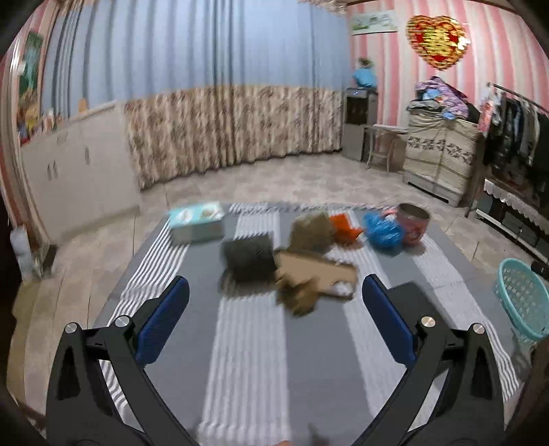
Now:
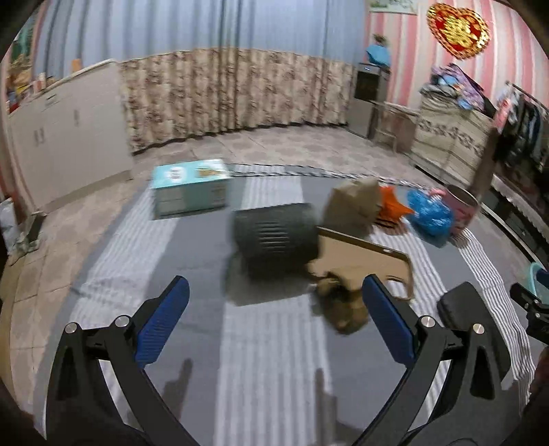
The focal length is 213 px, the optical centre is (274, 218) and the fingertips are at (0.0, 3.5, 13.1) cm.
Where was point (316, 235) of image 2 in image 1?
[275, 254]
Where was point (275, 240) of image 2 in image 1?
[249, 259]
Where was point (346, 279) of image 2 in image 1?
[292, 278]
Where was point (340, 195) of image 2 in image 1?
[298, 225]
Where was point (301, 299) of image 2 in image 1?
[269, 295]
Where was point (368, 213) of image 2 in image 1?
[324, 236]
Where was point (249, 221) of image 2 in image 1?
[233, 247]
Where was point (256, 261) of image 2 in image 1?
[240, 273]
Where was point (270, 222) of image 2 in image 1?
[246, 247]
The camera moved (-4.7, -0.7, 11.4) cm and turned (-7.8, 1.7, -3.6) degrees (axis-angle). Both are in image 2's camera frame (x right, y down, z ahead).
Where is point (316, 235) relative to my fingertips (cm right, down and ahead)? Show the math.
Match in image 1: (275, 254)
Lens distortion: small
Without the rotation = (275, 254) rotated by (7.8, -1.7, 3.6) degrees = (267, 224)
Parallax in x = 267 − 316 = -49 px
Pixels from centre = 267 − 274 = -7 px
Depth = (focal length × move right − pixels from centre × move ahead) ÷ parallax = (213 × (-4.7) − (-7) × 11.4) ÷ (-49) = (-1001.1 − (-79.8)) ÷ (-49) = -921.3 ÷ (-49) = 18.8 cm
Right of the camera = (x − centre x) × depth ÷ focal length = (316 − 274) × 18.8 ÷ 213 = 3.7 cm
Down from the camera = (y − centre y) × depth ÷ focal length = (235 − 218) × 18.8 ÷ 213 = 1.5 cm
From the fingertips = (right, down, depth) − fingertips = (3.7, 1.5, 18.8) − (0.0, 3.5, 13.1) = (3.7, -2.0, 5.7) cm
Between the fingers? no
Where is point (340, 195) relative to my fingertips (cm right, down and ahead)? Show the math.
Match in image 1: (298, 225)
Lens distortion: small
Without the rotation = (298, 225) rotated by (7.8, -1.7, 3.6) degrees = (292, 197)
Parallax in x = 292 − 340 = -48 px
Pixels from centre = 292 − 274 = 18 px
Depth = (focal length × move right − pixels from centre × move ahead) ÷ parallax = (213 × (-4.7) − 18 × 11.4) ÷ (-48) = (-1001.1 − 205.2) ÷ (-48) = -1206.3 ÷ (-48) = 25.1 cm
Right of the camera ≈ 8.1 cm
Down from the camera ≈ -2.8 cm
From the fingertips = (right, down, depth) − fingertips = (8.1, -2.8, 25.1) − (0.0, 3.5, 13.1) = (8.1, -6.3, 12.0) cm
Between the fingers? no
